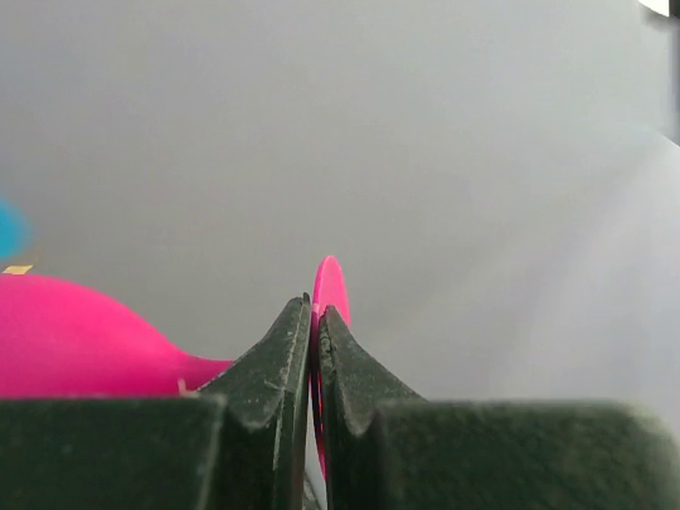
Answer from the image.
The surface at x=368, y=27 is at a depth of 53.0 cm.
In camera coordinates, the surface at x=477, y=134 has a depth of 75.6 cm.
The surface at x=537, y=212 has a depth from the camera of 98.9 cm.
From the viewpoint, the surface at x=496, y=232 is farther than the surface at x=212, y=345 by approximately 16.4 cm.
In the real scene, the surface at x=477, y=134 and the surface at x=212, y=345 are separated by 55.5 cm, point to point.
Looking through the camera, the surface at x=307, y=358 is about 11.3 cm away.
